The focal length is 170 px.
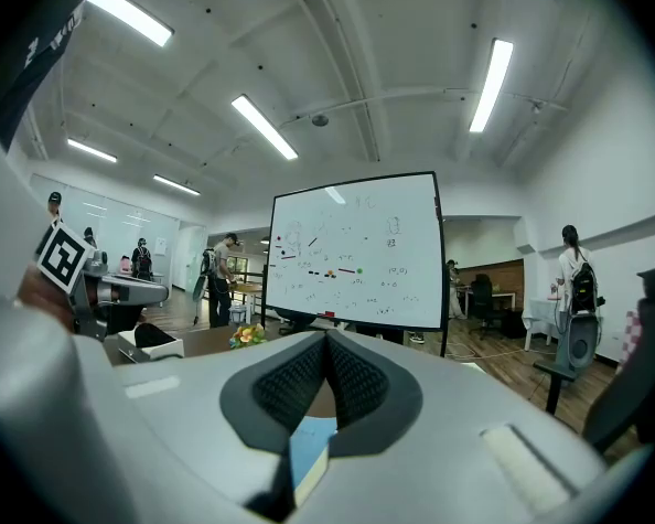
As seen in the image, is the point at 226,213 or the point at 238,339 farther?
the point at 226,213

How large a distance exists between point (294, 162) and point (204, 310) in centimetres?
418.9

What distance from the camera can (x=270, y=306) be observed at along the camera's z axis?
122.3 centimetres

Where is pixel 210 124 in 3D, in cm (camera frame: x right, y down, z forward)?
(-227.3, -261.1, 220.7)

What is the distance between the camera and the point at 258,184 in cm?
404.7

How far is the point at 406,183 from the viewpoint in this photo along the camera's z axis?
88.2cm

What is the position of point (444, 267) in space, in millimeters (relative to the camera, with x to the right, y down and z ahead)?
(616, 35, 772)

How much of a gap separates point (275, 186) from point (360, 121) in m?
2.52

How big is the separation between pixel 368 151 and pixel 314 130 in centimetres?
107.1

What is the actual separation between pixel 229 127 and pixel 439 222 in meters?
3.79

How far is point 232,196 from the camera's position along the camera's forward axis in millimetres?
4478

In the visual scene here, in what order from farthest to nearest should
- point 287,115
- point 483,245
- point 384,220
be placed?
point 483,245 → point 287,115 → point 384,220

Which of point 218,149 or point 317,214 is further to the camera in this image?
point 218,149

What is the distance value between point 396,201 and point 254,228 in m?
3.82

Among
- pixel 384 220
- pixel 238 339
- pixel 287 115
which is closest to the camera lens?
pixel 238 339

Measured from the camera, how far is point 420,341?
8.123 feet

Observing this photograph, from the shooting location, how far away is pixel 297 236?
3.849ft

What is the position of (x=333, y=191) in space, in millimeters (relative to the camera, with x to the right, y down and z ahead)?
(41, -483, 1082)

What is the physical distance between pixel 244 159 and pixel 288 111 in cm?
186.2

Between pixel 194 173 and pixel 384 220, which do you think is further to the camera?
pixel 194 173

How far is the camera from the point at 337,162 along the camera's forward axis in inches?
126.57

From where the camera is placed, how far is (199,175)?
3.75 meters

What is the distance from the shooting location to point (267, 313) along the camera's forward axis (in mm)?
3696
